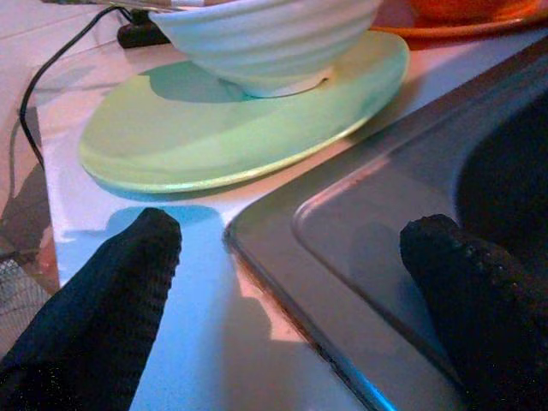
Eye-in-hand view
Query: Which is at a greater distance from the camera, point [160, 304] or point [294, 281]? Answer in a sentence.
Result: Point [294, 281] is more distant.
Query: Measure point [253, 38] to point [330, 105], straight line. Answer in a sentence.
Result: That's roughly 5.7 cm.
Query: what depth is point [306, 288] at
Answer in a sentence.
Result: It's 11.1 cm away.
Query: distance camera point [253, 38]
Tell me briefly.
Result: Somewhere near 17.5 cm.
Query: Find the depth of point [45, 141]. Tell me briefly.
Result: Roughly 28.3 cm from the viewpoint.
Query: What's the depth of point [330, 105] in this frame? Tell me briefly.
Result: Close to 19.8 cm.
